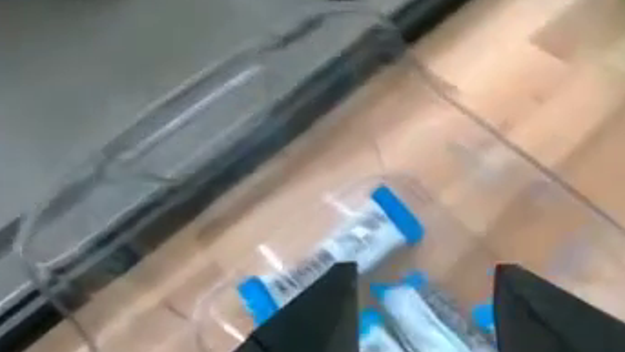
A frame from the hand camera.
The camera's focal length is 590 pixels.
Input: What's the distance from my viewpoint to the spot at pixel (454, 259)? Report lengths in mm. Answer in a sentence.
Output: The camera's distance to the spot at pixel (454, 259) comes out to 282 mm.
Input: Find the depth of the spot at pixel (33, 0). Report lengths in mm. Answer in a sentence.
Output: The camera sees the spot at pixel (33, 0) at a depth of 2209 mm.
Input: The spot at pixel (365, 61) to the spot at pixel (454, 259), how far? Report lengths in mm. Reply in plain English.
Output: Straight-line distance, the spot at pixel (365, 61) to the spot at pixel (454, 259): 143 mm.
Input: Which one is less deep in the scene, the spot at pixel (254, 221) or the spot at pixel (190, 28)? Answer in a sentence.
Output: Between the spot at pixel (254, 221) and the spot at pixel (190, 28), the one closer to the camera is the spot at pixel (254, 221).
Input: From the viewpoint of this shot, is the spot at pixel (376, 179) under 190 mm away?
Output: Nope
